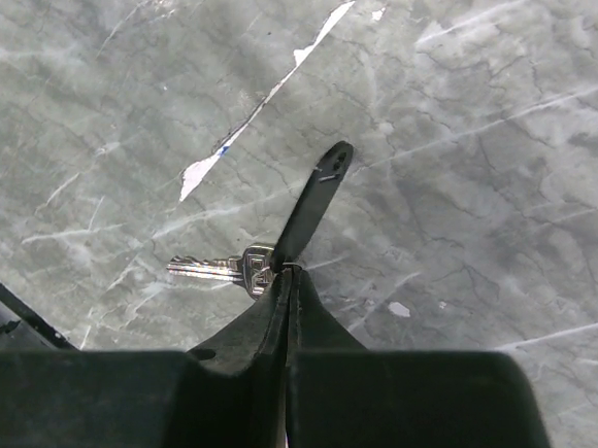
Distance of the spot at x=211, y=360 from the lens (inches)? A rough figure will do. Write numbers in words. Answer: three inches
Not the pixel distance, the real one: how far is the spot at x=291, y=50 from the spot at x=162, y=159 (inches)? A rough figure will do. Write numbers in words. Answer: two inches
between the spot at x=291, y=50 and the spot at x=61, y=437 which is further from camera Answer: the spot at x=291, y=50
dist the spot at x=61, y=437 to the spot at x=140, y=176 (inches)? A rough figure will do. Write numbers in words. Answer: five inches
